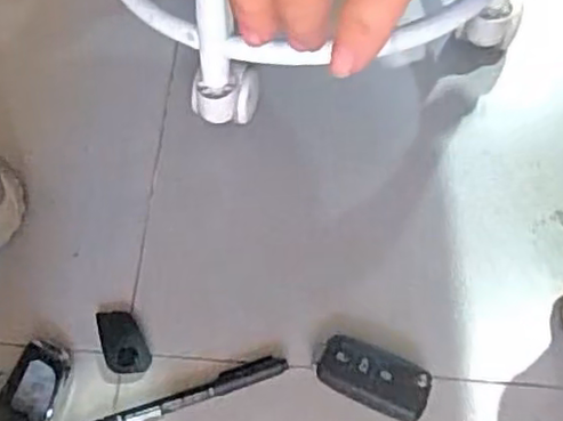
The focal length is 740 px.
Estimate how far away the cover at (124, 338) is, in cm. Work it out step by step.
Opposite edges: (117, 307), (131, 377)
Physical size ~ 4.6 cm
Size in pixels = sqrt((131 - 117)**2 + (377 - 307)**2) = 71 px
Depth = focal length * physical size / size in pixels = 740 * 4.6 / 71 = 47.9 cm
